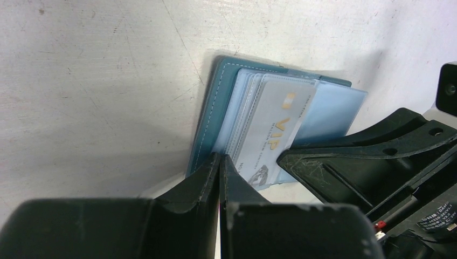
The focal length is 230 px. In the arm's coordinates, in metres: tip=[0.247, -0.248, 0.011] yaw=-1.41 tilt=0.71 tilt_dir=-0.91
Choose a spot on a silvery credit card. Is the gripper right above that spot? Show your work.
Silvery credit card: at (279, 107)
Where the gripper would land: (212, 152)
Offset right in the picture ≈ 0.046 m
Offset up in the picture ≈ 0.025 m
Picture right, in the arm's axes = (cos(yaw), sin(yaw)) = (cos(-1.41), sin(-1.41)) = (0.160, -0.987)
Picture up, in the arm's axes = (-sin(yaw), cos(yaw)) = (0.987, 0.160)
Move = offset right × picture right + offset up × picture up = 0.046 × (0.160, -0.987) + 0.025 × (0.987, 0.160) = (0.032, -0.041) m
Target = tip + move = (0.247, -0.248) + (0.032, -0.041) = (0.279, -0.289) m
Distance to move = √(0.032² + (-0.041)²) = 0.052 m
Lined up (within 0.02 m)? 0.052 ≥ 0.02, so no
